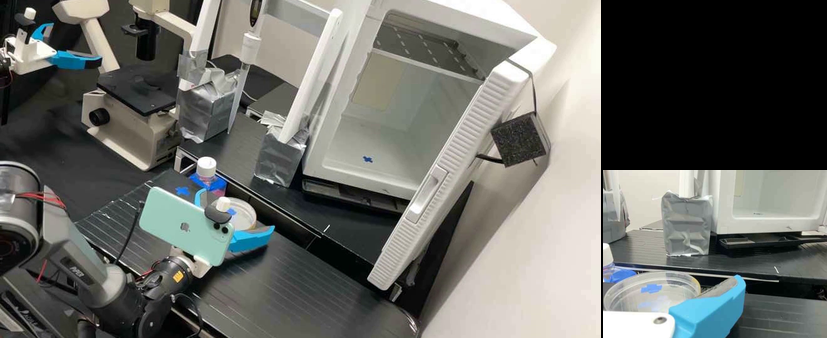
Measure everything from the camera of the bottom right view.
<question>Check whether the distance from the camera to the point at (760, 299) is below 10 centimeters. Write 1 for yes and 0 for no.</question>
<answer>0</answer>
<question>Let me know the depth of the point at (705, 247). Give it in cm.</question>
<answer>36.5 centimeters.</answer>
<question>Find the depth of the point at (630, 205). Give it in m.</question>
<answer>1.158 meters.</answer>
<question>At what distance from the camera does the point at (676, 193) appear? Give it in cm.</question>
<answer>33.1 centimeters.</answer>
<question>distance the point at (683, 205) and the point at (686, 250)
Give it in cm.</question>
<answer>9.2 centimeters.</answer>
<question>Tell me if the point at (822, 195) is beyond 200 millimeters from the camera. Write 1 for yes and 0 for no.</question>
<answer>1</answer>
